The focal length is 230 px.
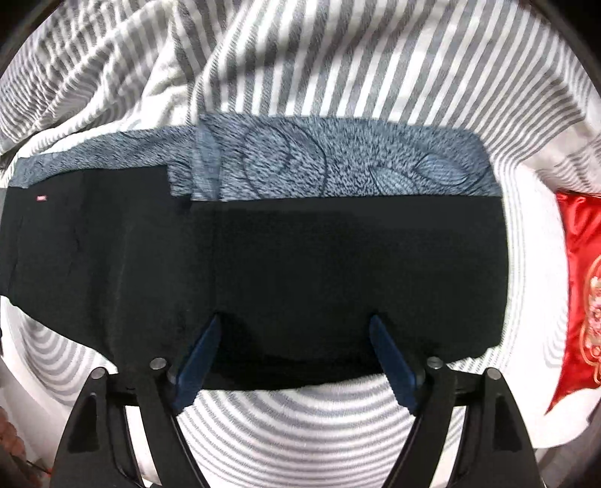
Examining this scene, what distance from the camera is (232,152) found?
0.146 meters

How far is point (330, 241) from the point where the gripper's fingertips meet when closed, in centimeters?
5.0

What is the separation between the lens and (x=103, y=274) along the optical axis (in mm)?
145

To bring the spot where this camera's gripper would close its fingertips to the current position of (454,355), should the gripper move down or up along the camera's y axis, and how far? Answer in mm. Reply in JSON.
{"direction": "down", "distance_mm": 33}

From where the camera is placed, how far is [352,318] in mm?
132

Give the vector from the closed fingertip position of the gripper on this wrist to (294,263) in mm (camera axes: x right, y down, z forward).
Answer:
(-3, -32, 9)

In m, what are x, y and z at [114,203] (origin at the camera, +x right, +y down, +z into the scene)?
(-0.158, -0.045, 0.151)

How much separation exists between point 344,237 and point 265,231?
0.048 m

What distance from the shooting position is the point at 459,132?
12.8 centimetres

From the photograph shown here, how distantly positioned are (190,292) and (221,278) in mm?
24

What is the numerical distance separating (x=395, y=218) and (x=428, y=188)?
37 millimetres

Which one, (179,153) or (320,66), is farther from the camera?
(179,153)

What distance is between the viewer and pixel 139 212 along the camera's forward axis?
0.149m

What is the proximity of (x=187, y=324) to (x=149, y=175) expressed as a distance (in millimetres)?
120

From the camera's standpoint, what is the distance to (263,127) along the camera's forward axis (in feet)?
0.471

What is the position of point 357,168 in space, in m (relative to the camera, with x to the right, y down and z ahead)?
(0.040, -0.058, 0.142)

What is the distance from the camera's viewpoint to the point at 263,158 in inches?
5.71

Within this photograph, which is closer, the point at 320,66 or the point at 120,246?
the point at 320,66

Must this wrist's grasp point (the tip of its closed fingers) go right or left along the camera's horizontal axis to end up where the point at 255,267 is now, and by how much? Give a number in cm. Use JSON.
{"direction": "left", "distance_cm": 2.6}

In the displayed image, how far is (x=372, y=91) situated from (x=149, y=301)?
21.2cm

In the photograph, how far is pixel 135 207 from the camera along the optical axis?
149 millimetres

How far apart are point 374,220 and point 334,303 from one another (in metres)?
0.057

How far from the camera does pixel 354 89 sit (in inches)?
4.78

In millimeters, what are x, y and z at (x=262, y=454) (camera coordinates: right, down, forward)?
(-26, 151, 127)
